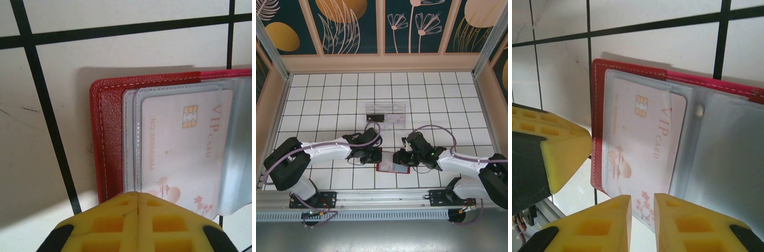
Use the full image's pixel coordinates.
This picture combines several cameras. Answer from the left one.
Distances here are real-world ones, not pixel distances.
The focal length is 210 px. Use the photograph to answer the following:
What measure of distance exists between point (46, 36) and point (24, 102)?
2.6cm

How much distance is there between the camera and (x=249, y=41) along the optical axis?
116 mm

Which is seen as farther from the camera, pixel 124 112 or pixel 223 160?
pixel 223 160

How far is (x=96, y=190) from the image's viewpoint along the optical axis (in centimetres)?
10.6

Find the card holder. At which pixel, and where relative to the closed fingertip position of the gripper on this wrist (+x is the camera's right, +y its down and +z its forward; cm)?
(106, 142), offset (-1.4, -2.8, 0.0)

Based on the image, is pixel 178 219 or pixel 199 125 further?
pixel 199 125

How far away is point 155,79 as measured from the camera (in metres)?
0.093

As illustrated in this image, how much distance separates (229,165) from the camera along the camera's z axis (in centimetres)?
12.6

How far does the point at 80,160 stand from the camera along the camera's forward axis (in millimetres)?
98

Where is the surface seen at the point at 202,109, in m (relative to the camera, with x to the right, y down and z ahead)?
(0.038, -0.008, 0.103)

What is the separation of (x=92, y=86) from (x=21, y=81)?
1.04 inches

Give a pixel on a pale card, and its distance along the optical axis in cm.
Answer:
(182, 152), 10.6 cm

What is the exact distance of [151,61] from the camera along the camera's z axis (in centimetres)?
9.7

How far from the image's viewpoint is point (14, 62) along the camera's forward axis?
7.6 centimetres

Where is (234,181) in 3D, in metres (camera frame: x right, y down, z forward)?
(0.071, 0.036, 0.131)

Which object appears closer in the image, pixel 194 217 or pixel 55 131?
pixel 194 217

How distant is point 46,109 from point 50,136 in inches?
0.46

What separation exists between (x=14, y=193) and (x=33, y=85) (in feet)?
0.154

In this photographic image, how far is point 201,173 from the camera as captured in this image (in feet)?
0.383
